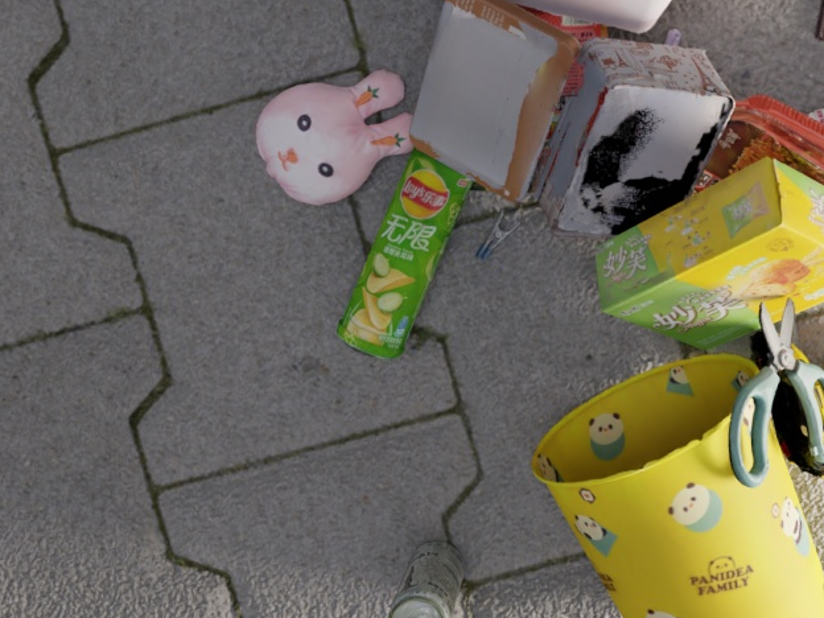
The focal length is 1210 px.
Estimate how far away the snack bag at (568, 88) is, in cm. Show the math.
Edge pixels: (526, 8), (543, 156)
Physical span across the view ≈ 14.7 cm
Span in pixels = √((543 − 526)² + (156 − 8)²) = 149 px
Distance from the camera = focal length × physical span ÷ span in pixels = 1210 × 14.7 ÷ 149 = 119.4 cm
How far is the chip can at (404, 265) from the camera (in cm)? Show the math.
Edge pixels: (443, 163), (364, 352)
Physical span across the view ≈ 20.2 cm
Span in pixels = √((443 − 364)² + (352 − 163)²) = 205 px
Distance from the camera = focal length × physical span ÷ span in pixels = 1210 × 20.2 ÷ 205 = 119.2 cm
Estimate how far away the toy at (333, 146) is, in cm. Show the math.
Edge pixels: (258, 154), (412, 116)
Physical span across the view ≈ 15.7 cm
Span in pixels = √((412 − 258)² + (154 − 116)²) = 159 px
Distance from the camera = focal length × physical span ÷ span in pixels = 1210 × 15.7 ÷ 159 = 119.5 cm
